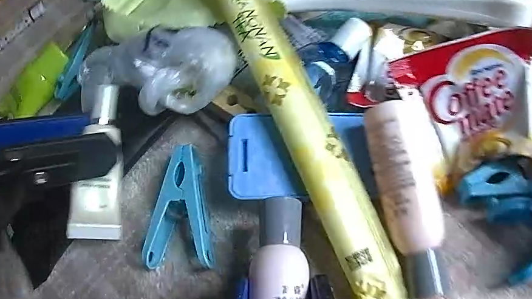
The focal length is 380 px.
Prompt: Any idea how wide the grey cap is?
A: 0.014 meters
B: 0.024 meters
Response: A

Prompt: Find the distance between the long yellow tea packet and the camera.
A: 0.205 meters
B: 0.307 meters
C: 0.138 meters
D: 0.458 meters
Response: C

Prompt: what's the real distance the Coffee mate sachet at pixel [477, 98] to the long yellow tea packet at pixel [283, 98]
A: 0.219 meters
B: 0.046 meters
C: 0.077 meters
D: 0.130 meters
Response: C

